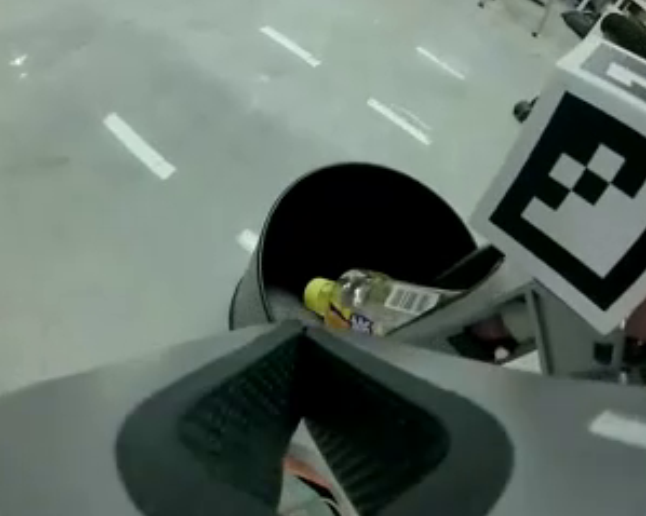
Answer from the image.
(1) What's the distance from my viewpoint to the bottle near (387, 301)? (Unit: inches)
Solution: Its depth is about 8.8in.
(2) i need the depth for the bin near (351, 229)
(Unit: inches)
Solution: About 15.7in from the camera.
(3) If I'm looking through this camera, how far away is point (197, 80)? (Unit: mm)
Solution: About 595mm from the camera.
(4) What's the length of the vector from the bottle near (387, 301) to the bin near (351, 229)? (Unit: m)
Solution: 0.186m or so.
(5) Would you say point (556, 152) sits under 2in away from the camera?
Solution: no
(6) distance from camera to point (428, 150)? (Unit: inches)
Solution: Estimated at 29.1in.
